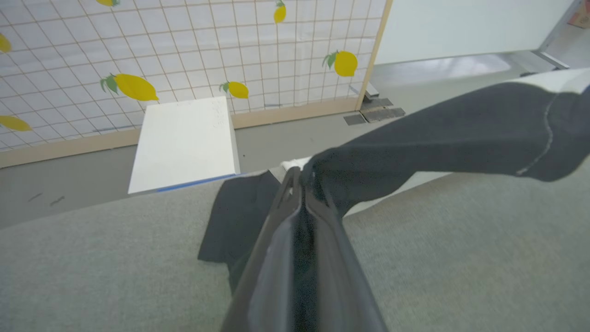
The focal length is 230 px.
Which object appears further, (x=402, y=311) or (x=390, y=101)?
(x=390, y=101)

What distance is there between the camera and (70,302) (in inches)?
6.21

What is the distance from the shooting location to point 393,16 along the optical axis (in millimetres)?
748

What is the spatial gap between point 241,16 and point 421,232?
1.751 ft

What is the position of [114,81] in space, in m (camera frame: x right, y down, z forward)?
(-0.425, -0.181, 0.530)

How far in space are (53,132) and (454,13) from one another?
4.365 feet

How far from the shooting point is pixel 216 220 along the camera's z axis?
0.205 metres

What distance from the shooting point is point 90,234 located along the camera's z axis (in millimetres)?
195

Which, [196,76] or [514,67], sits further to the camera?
[514,67]

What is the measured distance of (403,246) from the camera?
0.186 meters

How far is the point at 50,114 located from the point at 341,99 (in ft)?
2.630

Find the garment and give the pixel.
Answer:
[438, 133]

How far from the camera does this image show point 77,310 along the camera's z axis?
15.5 centimetres

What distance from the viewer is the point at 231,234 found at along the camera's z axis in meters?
0.197

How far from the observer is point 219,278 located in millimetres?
171

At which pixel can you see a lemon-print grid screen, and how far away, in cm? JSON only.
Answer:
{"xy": [184, 55], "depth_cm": 52.9}

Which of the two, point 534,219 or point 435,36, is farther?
point 435,36

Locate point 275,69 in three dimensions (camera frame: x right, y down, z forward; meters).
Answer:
(-0.048, -0.240, 0.615)

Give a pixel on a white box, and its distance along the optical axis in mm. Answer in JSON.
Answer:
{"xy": [184, 143], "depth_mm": 526}

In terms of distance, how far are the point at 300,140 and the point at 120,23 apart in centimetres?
51.4
